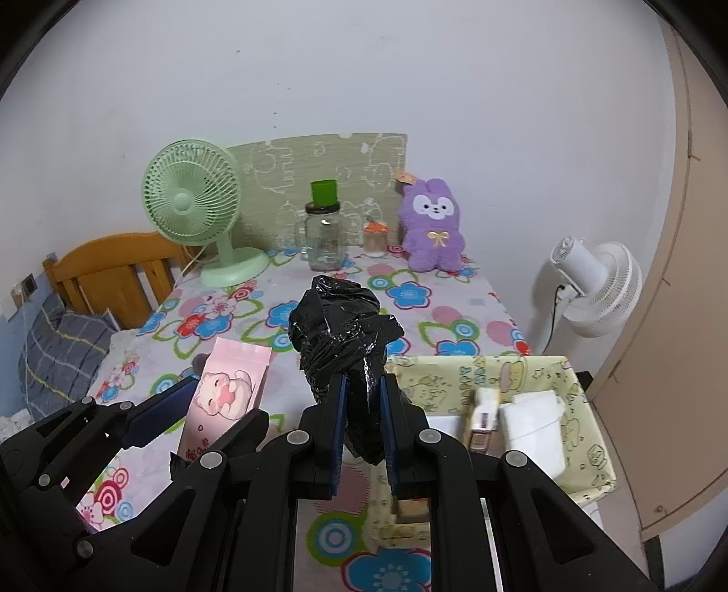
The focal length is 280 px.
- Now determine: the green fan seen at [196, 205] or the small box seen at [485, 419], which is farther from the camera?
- Probably the green fan.
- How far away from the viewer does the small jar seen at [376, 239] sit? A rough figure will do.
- Maybe 609 mm.
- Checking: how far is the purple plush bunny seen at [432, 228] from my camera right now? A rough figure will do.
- The purple plush bunny seen at [432, 228] sits about 550 mm away.
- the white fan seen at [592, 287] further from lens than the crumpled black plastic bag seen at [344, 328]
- Yep.
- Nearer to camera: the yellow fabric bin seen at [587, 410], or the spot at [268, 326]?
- The yellow fabric bin seen at [587, 410] is in front.
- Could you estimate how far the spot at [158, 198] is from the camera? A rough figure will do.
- The spot at [158, 198] sits about 388 mm away.
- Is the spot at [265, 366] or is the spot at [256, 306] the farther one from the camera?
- The spot at [256, 306], by depth.
